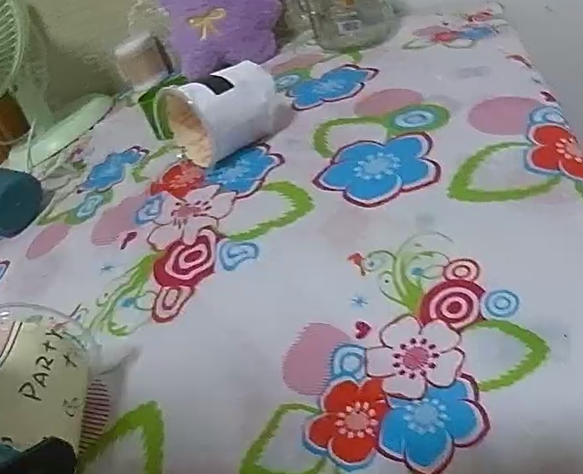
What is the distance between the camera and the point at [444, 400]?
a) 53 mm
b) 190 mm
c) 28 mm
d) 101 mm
b)
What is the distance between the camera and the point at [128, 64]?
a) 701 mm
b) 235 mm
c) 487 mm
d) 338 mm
a)
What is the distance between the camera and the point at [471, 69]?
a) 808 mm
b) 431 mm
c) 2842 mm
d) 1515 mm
b)
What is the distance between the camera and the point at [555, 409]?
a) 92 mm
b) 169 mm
b)
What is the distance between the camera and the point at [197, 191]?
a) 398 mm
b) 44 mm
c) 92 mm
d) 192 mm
a)
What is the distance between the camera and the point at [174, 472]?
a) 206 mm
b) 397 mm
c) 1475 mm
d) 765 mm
a)
